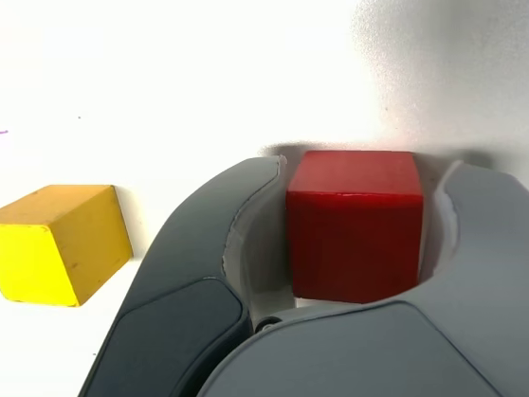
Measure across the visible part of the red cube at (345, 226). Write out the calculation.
Physical span: about 4.0 cm
Edges: (286, 226), (422, 226)
Apparent span = 422 - 286 = 136 px
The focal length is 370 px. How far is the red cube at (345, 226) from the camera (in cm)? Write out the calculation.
Depth = focal length * physical span / apparent span = 370 * 4.0 / 136 = 10.9 cm
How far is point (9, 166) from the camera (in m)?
0.185
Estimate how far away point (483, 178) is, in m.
0.095
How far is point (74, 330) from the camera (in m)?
0.228
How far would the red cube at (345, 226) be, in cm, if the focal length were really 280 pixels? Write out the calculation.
Depth = focal length * physical span / apparent span = 280 * 4.0 / 136 = 8.2 cm
